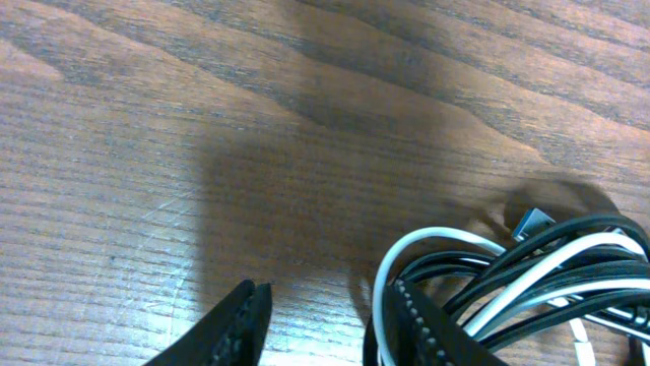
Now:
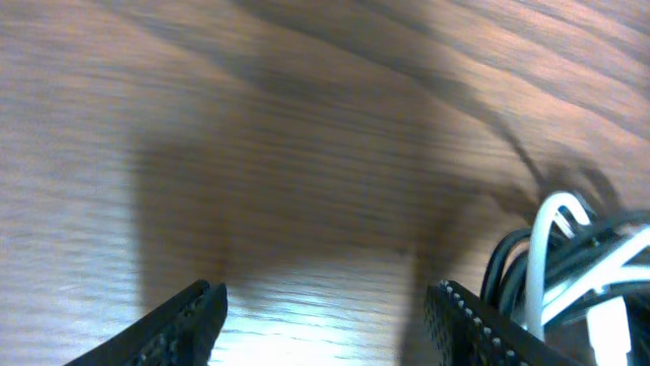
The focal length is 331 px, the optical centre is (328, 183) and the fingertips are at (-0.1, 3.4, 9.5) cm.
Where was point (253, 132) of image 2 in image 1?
[306, 162]
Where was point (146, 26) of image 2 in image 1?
[217, 73]
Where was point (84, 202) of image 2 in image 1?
[163, 229]
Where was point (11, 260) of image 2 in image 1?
[107, 280]
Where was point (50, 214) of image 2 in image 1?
[137, 238]
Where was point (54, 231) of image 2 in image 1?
[139, 255]
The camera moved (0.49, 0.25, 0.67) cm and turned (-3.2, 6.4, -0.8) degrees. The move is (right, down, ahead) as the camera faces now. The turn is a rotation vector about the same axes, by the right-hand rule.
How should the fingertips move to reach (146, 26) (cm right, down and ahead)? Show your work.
Same point in image 1: (217, 73)
Lens distortion: small
With the camera's turn undone = (217, 73) rotated by (3.2, -6.4, 0.8) degrees = (173, 44)
Disparity in x = 173 - 146 = 27 px
Pixels from centre = 173 - 328 = -155 px
Depth = (focal length × move right - pixels from centre × move ahead) / disparity = (331 × 0.49 - (-155) × 0.67) / 27 = (162.19 - (-103.85)) / 27 = 266.04 / 27 = 9.9 cm
Right of the camera = (x - centre x) × depth / focal length = (146 - 328) × 9.9 / 331 = -5.4 cm
Down from the camera = (y - centre y) × depth / focal length = (26 - 183) × 9.9 / 331 = -4.7 cm
Offset = (right, down, depth) - fingertips = (-5.4, -4.7, 9.9) - (-0.1, 3.4, 9.5) = (-5.3, -8.1, 0.4) cm
Would the fingertips close on that exact spot? no
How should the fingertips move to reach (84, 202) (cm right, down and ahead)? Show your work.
Same point in image 1: (163, 229)
Lens distortion: small
With the camera's turn undone = (163, 229) rotated by (3.2, -6.4, 0.8) degrees = (115, 210)
Disparity in x = 115 - 84 = 31 px
Pixels from centre = 115 - 328 = -213 px
Depth = (focal length × move right - pixels from centre × move ahead) / disparity = (331 × 0.49 - (-213) × 0.67) / 31 = (162.19 - (-142.71)) / 31 = 304.9 / 31 = 9.8 cm
Right of the camera = (x - centre x) × depth / focal length = (84 - 328) × 9.8 / 331 = -7.2 cm
Down from the camera = (y - centre y) × depth / focal length = (202 - 183) × 9.8 / 331 = 0.6 cm
Offset = (right, down, depth) - fingertips = (-7.2, 0.6, 9.8) - (-0.1, 3.4, 9.5) = (-7.1, -2.8, 0.3) cm
Would the fingertips close on that exact spot? no
